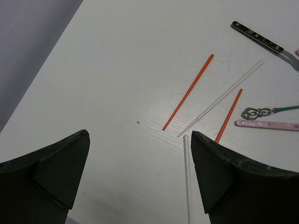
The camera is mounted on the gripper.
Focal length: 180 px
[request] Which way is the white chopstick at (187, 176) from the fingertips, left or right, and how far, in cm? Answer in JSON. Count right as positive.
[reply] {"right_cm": 7.9}
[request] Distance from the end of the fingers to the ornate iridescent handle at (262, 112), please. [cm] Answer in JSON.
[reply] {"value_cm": 29.9}
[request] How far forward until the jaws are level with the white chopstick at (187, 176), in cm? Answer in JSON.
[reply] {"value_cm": 3.8}
